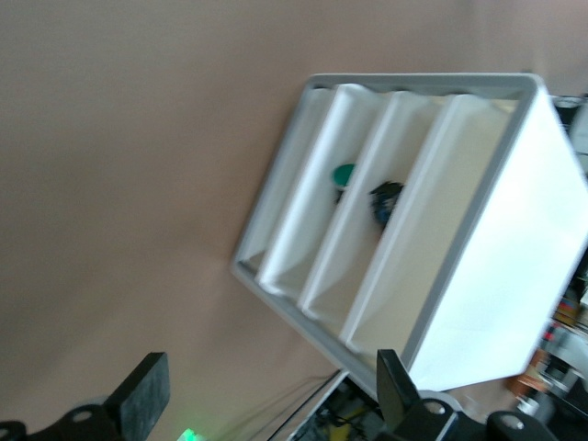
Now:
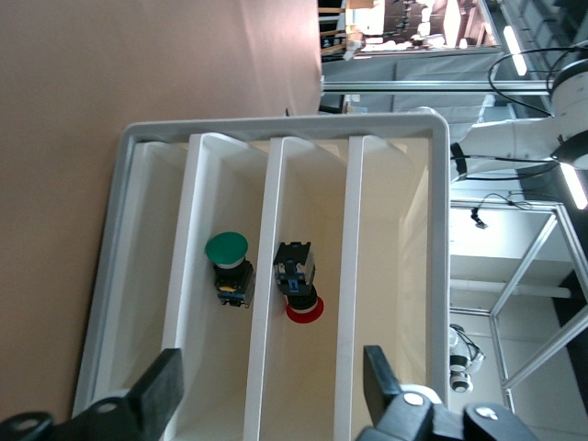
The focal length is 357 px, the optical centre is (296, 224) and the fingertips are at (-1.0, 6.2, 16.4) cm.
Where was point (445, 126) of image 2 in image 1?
[535, 89]
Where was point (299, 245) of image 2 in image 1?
[396, 186]
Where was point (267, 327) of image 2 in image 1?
[341, 229]
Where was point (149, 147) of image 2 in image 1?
[317, 92]
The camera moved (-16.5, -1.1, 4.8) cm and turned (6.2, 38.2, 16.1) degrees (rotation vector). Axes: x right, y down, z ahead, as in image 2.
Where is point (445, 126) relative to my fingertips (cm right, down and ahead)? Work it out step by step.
Match in image 1: (535, 89)
Lens distortion: small
Without the rotation = (535, 89) rotated by (-6.2, -38.2, -16.1) degrees = (236, 128)
Parallax in x = 236 - 445 = -209 px
Pixels from centre = 236 - 296 = -60 px
Depth = (focal length * move right - pixels from centre * move ahead) / parallax = (357 * (-16.5) - (-60) * 4.8) / (-209) = (-5890.5 - (-288)) / (-209) = -5602.5 / (-209) = 26.8 cm
Right of the camera = (x - centre x) * depth / focal length = (445 - 296) * 26.8 / 357 = 11.2 cm
Down from the camera = (y - centre y) * depth / focal length = (126 - 224) * 26.8 / 357 = -7.4 cm
Offset = (right, down, depth) - fingertips = (11.2, -7.4, 26.8) - (-1.0, 6.2, 16.4) = (12.2, -13.6, 10.4) cm
Between the fingers? no
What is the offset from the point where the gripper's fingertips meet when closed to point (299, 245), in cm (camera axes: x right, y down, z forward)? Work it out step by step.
Match in image 1: (396, 186)
Lens distortion: small
Without the rotation = (396, 186) rotated by (-6.2, -38.2, -16.1) degrees = (141, 233)
Parallax in x = 141 - 299 = -158 px
Pixels from centre = 141 - 296 = -155 px
Depth = (focal length * move right - pixels from centre * move ahead) / parallax = (357 * (-16.5) - (-155) * 4.8) / (-158) = (-5890.5 - (-744)) / (-158) = -5146.5 / (-158) = 32.6 cm
Right of the camera = (x - centre x) * depth / focal length = (299 - 296) * 32.6 / 357 = 0.3 cm
Down from the camera = (y - centre y) * depth / focal length = (245 - 224) * 32.6 / 357 = 1.9 cm
Offset = (right, down, depth) - fingertips = (0.3, 1.9, 32.6) - (-1.0, 6.2, 16.4) = (1.3, -4.3, 16.2) cm
Between the fingers? no
